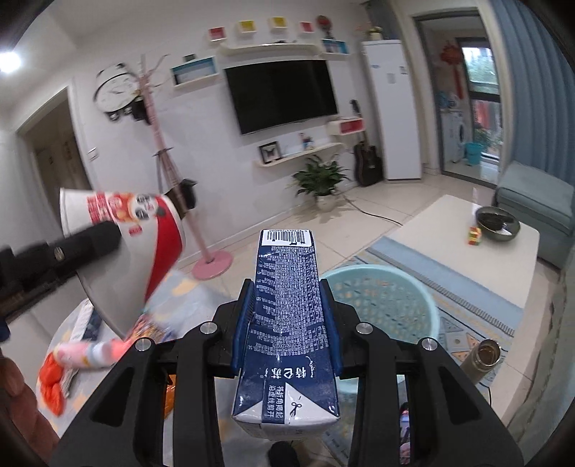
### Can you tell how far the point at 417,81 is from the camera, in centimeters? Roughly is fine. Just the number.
176

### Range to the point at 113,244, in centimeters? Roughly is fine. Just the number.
8

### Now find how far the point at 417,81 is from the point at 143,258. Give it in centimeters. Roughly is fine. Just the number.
290

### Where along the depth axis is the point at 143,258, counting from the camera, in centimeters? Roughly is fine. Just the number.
10

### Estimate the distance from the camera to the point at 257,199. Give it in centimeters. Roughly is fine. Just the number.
196

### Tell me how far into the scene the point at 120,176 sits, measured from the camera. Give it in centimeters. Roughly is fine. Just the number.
133

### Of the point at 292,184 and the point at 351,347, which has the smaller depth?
point at 351,347

